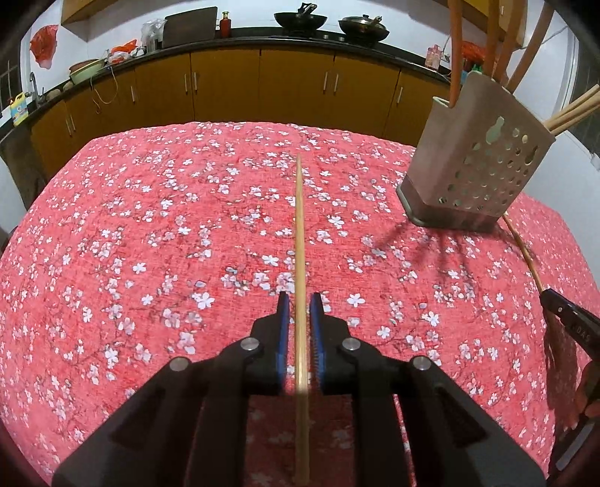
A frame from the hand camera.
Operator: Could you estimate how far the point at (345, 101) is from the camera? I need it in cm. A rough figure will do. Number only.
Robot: 109
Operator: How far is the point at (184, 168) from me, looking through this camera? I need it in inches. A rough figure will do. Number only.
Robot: 8
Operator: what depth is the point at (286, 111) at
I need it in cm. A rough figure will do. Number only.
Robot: 114
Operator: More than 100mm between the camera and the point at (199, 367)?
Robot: Nope
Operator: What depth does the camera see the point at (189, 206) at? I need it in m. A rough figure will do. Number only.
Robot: 0.17
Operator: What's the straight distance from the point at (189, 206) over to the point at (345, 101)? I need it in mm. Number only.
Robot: 1243
